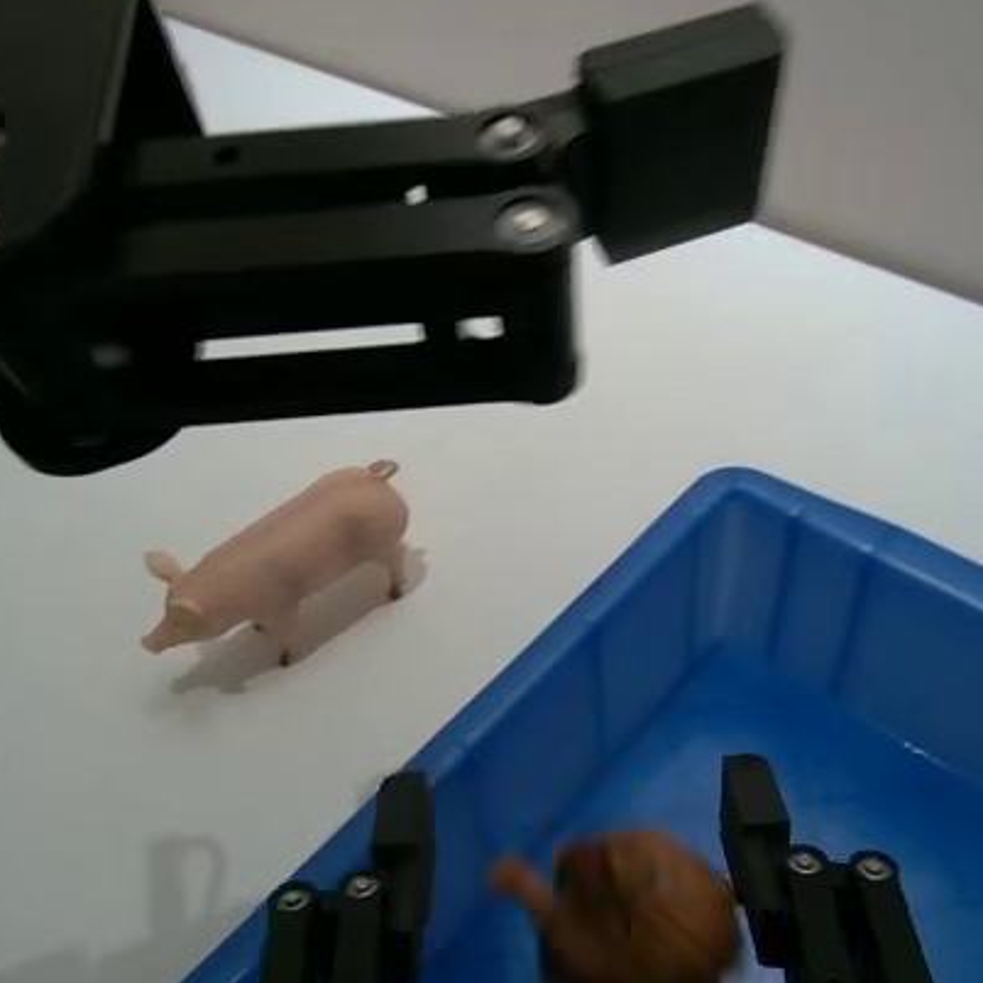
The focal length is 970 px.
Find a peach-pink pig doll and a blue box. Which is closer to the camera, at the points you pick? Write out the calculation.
Peach-pink pig doll: at (284, 570), depth ≈ 30.4 cm
Blue box: at (942, 681), depth ≈ 26.2 cm
Depths: 26.2 < 30.4
Answer: blue box
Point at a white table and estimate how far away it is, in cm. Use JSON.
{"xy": [15, 778], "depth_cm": 30.3}
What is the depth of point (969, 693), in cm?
25.9
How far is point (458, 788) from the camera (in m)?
0.224
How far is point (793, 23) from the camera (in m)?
0.442
